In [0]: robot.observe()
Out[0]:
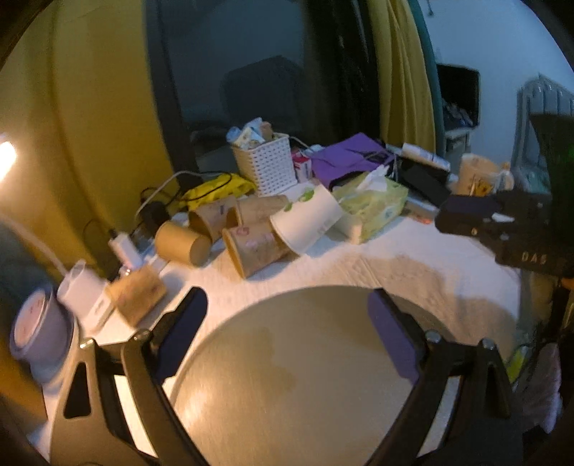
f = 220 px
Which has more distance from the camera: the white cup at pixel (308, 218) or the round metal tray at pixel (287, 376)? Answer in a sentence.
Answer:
Comparing the round metal tray at pixel (287, 376) with the white cup at pixel (308, 218), the object at greater depth is the white cup.
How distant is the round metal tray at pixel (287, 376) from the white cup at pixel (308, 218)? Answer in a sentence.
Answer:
The segment joining the white cup at pixel (308, 218) and the round metal tray at pixel (287, 376) has a length of 7.2 inches.
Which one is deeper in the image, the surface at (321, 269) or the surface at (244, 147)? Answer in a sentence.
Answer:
From the camera's viewpoint, the farther of the surface at (244, 147) and the surface at (321, 269) is the surface at (244, 147).
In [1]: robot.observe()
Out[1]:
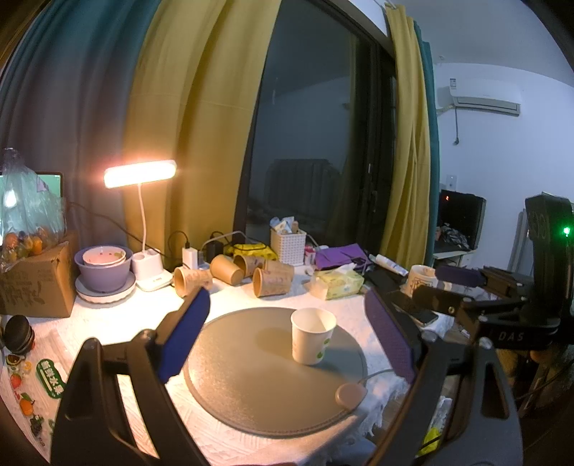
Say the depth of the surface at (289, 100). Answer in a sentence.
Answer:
The z-distance from the camera to the surface at (289, 100) is 31.9 inches.
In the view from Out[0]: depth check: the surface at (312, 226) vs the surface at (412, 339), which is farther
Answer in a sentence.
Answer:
From the camera's viewpoint, the farther of the surface at (312, 226) and the surface at (412, 339) is the surface at (312, 226).
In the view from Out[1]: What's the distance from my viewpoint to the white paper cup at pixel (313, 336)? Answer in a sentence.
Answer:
From where the picture was taken, the white paper cup at pixel (313, 336) is about 11.4 inches away.
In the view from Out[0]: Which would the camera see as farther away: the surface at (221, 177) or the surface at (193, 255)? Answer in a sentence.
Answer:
Looking at the surface at (221, 177) and the surface at (193, 255), the one further back is the surface at (221, 177).
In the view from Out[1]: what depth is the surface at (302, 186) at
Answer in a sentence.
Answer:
Looking through the camera, the surface at (302, 186) is about 38.9 inches away.
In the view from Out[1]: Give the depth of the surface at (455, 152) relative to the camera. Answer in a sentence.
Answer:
Along the camera's viewing axis, the surface at (455, 152) is 63.0 inches out.
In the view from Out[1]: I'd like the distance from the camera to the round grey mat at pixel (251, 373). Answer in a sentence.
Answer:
The estimated depth of the round grey mat at pixel (251, 373) from the camera is 11.3 inches.
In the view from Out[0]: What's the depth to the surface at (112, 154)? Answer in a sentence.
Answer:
The camera is separated from the surface at (112, 154) by 10.4 inches.
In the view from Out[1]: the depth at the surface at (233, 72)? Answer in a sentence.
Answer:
Relative to the camera, the surface at (233, 72) sits at a depth of 19.2 inches.
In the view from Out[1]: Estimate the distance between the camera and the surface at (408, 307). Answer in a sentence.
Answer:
The distance from the camera to the surface at (408, 307) comes out to 19.2 inches.
